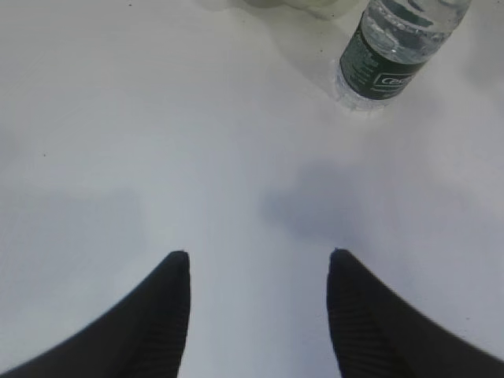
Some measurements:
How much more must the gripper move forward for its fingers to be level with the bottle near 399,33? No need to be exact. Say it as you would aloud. One hundred sixty-eight millimetres.
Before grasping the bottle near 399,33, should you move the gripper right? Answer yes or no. Yes.
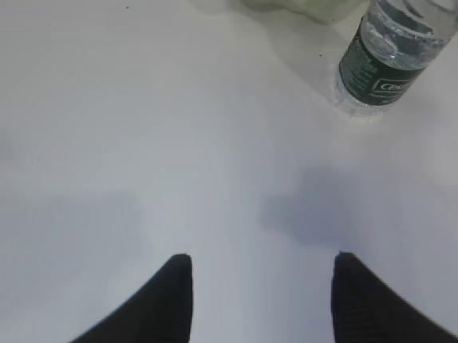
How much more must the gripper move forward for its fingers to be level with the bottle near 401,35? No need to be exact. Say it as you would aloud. One hundred seventy-two millimetres.
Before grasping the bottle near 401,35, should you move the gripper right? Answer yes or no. Yes.
